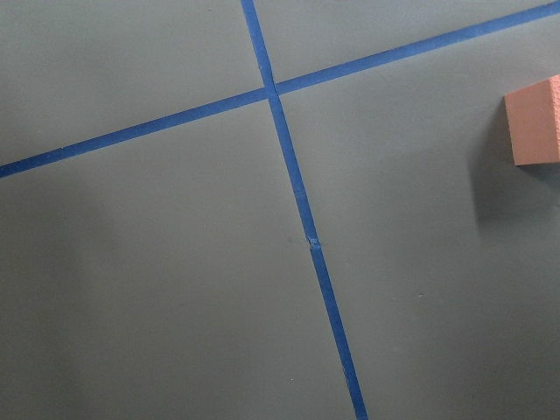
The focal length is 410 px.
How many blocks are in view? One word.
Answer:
One
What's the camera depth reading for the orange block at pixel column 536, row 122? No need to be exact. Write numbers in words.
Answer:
Twelve inches.
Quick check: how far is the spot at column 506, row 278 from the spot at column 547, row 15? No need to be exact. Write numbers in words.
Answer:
Nine inches.
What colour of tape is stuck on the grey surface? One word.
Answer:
Blue
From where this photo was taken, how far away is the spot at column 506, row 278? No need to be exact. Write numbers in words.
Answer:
Fourteen inches.
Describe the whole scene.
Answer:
A plain grey surface is seen from above, with two strips of blue tape crossing near the top. A salmon-orange block sits at the right edge, partly cut off by the frame, with a soft shadow beside it.
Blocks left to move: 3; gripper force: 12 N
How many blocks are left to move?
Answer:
3 blocks
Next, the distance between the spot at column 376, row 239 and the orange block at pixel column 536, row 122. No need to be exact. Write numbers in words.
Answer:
Six inches.
